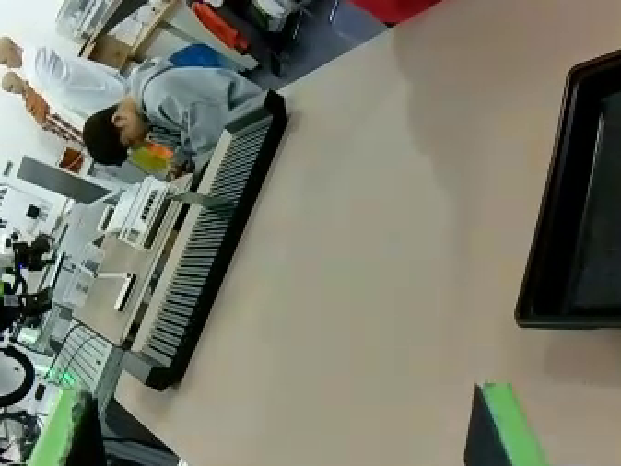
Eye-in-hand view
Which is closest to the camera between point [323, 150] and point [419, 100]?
point [419, 100]
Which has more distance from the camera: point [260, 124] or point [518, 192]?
point [260, 124]
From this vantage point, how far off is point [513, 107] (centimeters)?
53.0
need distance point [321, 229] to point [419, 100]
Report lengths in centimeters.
18.2
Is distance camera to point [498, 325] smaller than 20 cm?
no
